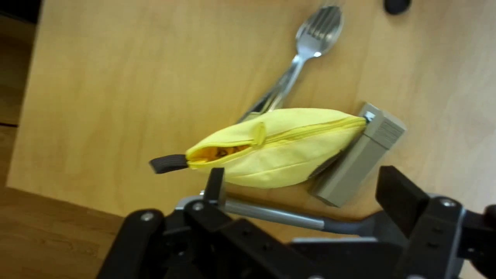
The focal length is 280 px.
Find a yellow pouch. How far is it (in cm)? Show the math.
Pixel: (269, 150)
Edge pixels: (249, 119), (274, 187)
Size in pixels = sqrt((274 - 249)^2 + (187 - 119)^2) = 72 px
Actual size: about 8.2 cm
Depth = focal length * actual size / size in pixels = 280 * 8.2 / 72 = 31.9 cm
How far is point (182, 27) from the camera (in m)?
0.34
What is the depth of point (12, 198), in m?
1.06
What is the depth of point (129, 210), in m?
0.37
